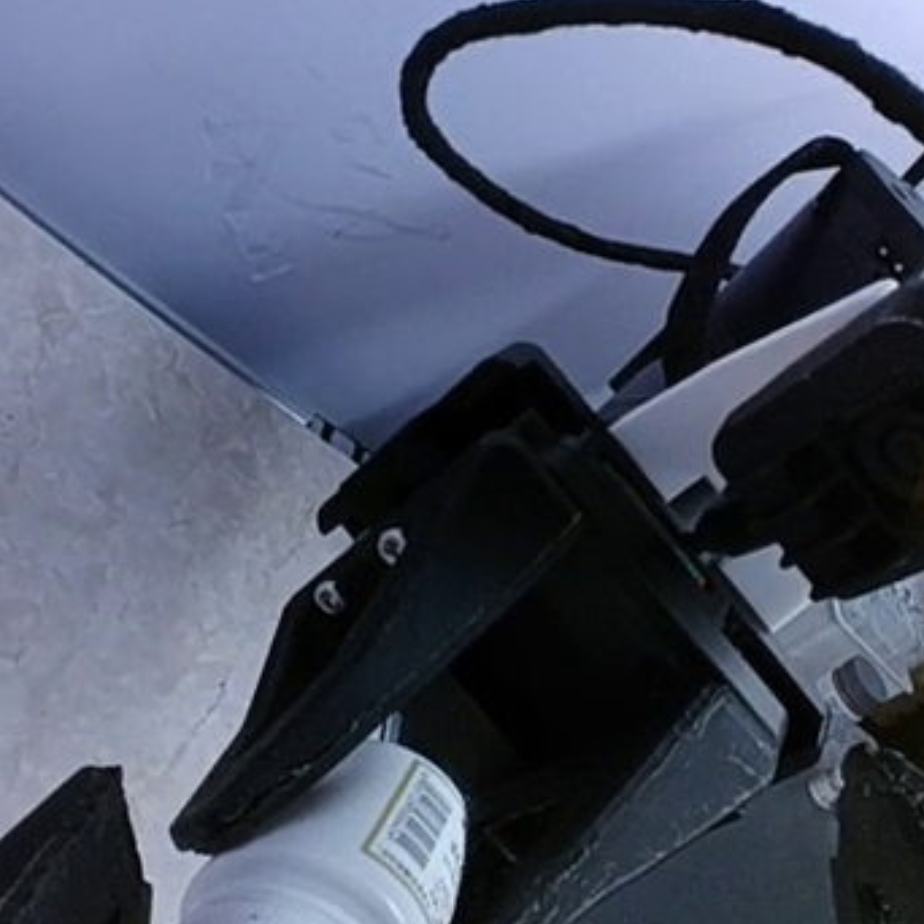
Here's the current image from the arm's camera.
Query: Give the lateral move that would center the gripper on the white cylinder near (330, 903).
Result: Looks like 0.018m to the left.
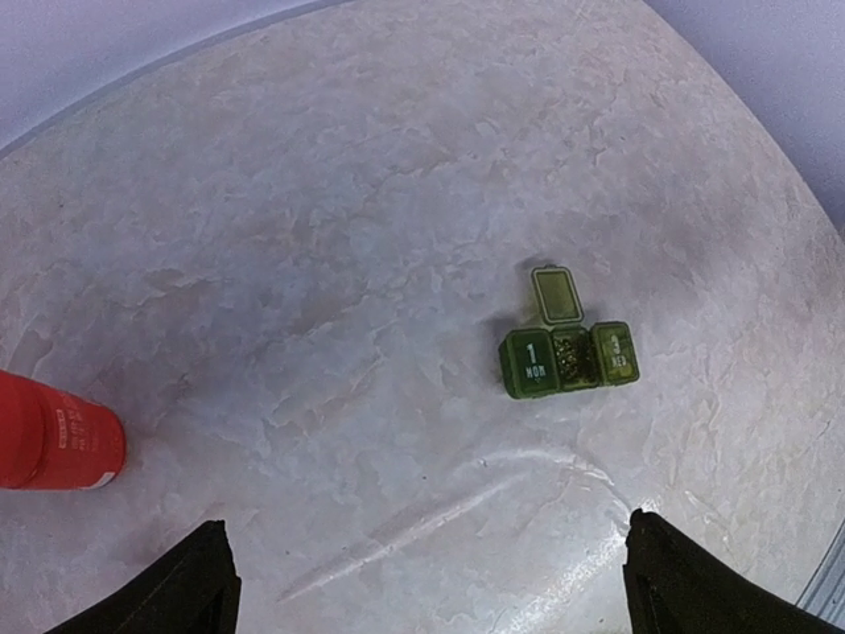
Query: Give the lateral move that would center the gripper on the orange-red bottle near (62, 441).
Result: Looks like 0.164m to the left.
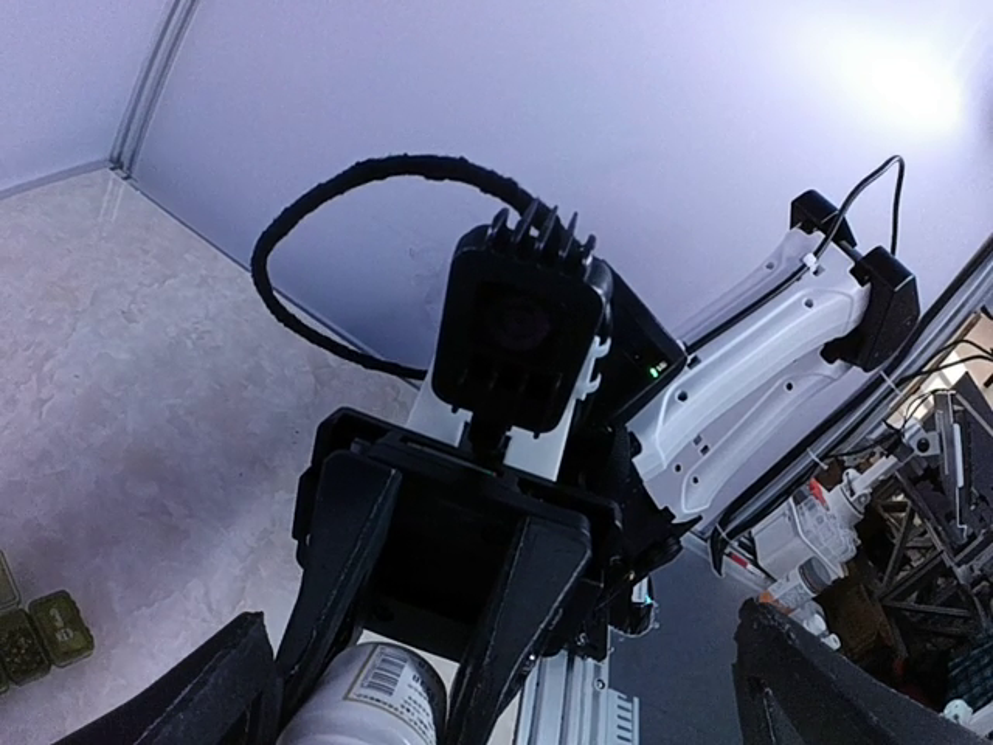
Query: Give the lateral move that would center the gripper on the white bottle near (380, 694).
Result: Looks like 0.025m to the left.
